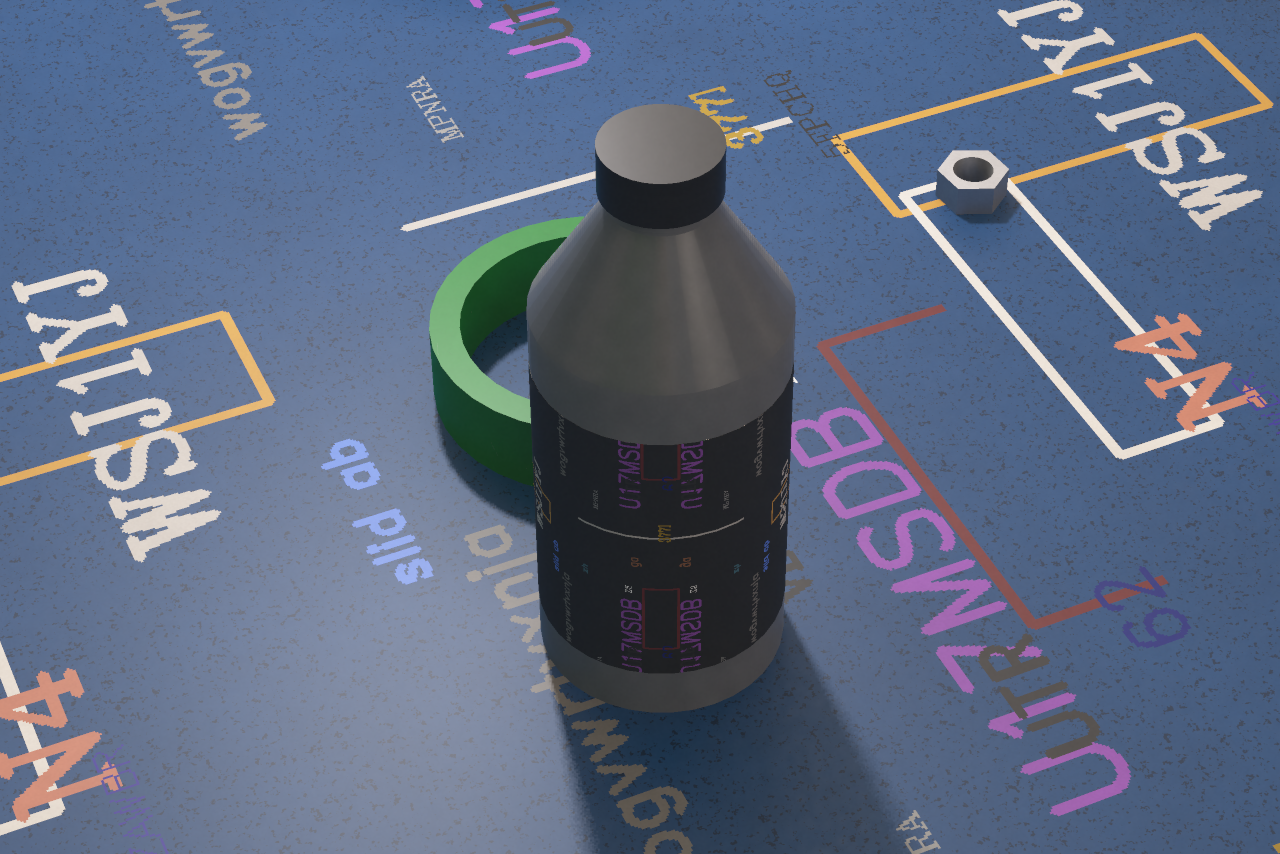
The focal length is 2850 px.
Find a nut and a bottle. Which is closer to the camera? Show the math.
Nut: at (972, 182), depth ≈ 87.9 cm
Bottle: at (661, 427), depth ≈ 66.7 cm
Compare the depths: 66.7 < 87.9
Answer: bottle
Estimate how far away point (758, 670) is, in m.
0.742
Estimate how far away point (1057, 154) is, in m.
0.906
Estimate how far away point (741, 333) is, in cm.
66.3
